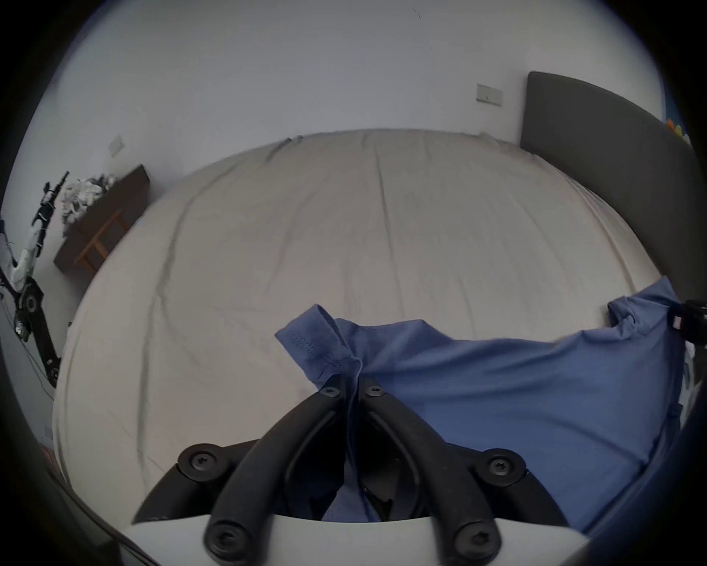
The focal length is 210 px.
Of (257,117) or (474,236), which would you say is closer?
(474,236)

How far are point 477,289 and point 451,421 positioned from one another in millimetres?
146

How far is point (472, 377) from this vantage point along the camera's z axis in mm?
138

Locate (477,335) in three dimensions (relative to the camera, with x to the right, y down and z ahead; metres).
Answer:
(0.120, 0.050, 0.178)

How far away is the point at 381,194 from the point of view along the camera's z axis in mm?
362

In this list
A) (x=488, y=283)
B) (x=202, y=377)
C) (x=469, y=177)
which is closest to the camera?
(x=202, y=377)

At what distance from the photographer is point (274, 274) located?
25.6cm

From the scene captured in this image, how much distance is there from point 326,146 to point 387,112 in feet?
1.373

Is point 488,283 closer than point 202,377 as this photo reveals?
No

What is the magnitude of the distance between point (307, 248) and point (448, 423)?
25.8cm

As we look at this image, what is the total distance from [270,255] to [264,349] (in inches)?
5.62

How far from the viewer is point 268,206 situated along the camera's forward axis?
0.380 metres

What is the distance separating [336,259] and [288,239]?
0.092 m

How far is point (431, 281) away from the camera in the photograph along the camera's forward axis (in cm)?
22.6

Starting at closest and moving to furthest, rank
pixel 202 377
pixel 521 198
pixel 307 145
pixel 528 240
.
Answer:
1. pixel 202 377
2. pixel 528 240
3. pixel 521 198
4. pixel 307 145

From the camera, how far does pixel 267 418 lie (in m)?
0.148

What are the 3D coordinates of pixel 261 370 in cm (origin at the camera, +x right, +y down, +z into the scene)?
(-8.8, 8.3, 17.7)

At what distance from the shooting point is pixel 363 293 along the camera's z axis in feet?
0.735

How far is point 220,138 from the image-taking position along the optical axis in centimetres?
74.9

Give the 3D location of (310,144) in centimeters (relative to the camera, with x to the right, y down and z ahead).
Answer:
(-17.1, -54.9, 69.3)

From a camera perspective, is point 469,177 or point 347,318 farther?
point 469,177

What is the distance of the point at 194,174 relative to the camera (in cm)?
79.1

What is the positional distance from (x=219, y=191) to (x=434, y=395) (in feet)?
2.254
